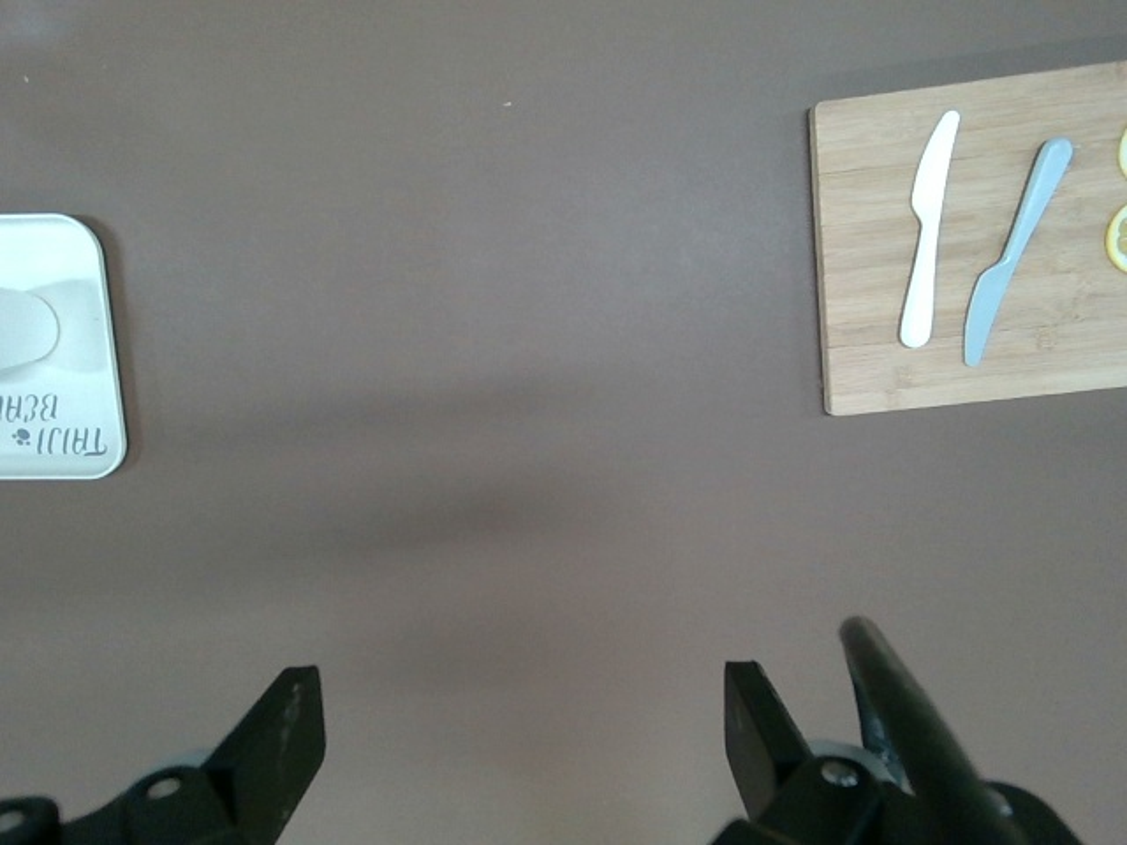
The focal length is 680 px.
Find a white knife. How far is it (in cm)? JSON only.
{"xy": [928, 189], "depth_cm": 50.7}
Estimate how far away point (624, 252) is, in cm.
54.1
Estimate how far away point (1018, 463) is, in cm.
55.5
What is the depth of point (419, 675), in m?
0.610
